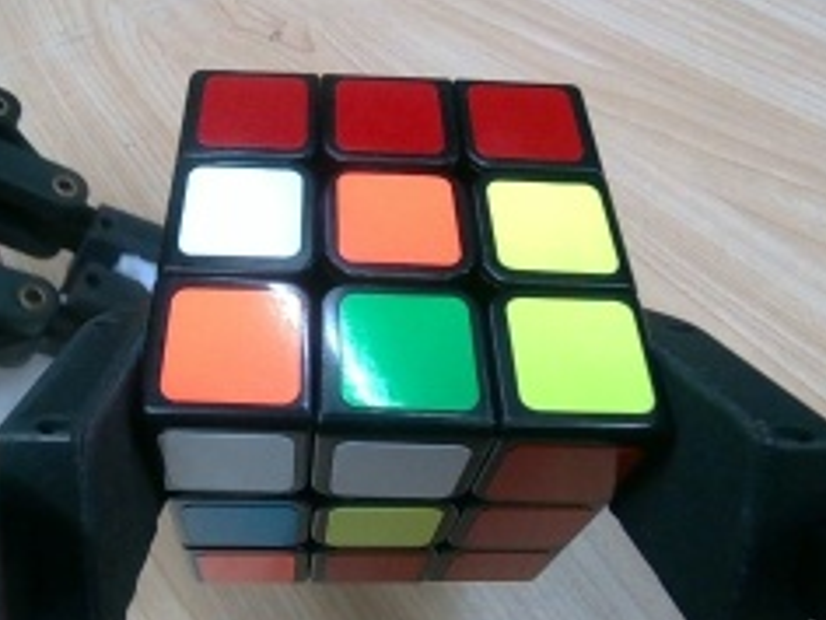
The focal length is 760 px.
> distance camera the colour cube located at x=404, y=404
2.8 inches
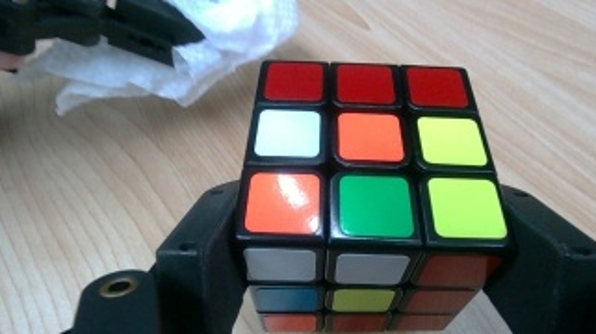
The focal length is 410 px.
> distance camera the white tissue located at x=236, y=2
6.3 inches
